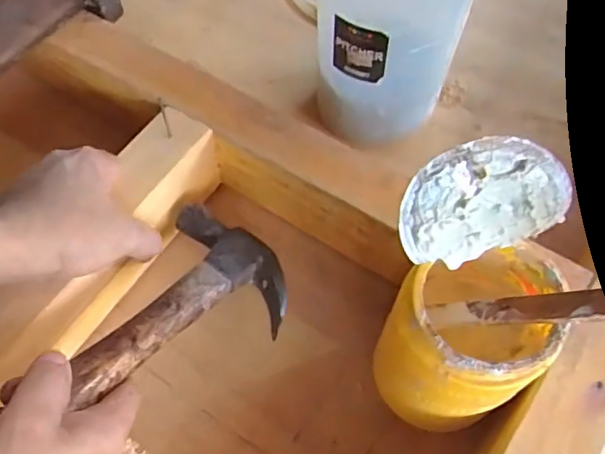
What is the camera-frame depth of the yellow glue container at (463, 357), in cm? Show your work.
Edges: (378, 337), (565, 337)
Physical span parallel to the image plane ~ 12.6 cm
Span in the image = 565 - 378 = 187 px
Focal length ~ 560 px
Depth = focal length * physical span / span in the image = 560 * 12.6 / 187 = 37.7 cm
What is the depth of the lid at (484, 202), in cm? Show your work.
Edges: (398, 234), (564, 166)
Physical span parallel to the image plane ~ 9.5 cm
Span in the image = sqrt((564 - 398)**2 + (234 - 166)**2) = 179 px
Depth = focal length * physical span / span in the image = 560 * 9.5 / 179 = 29.7 cm
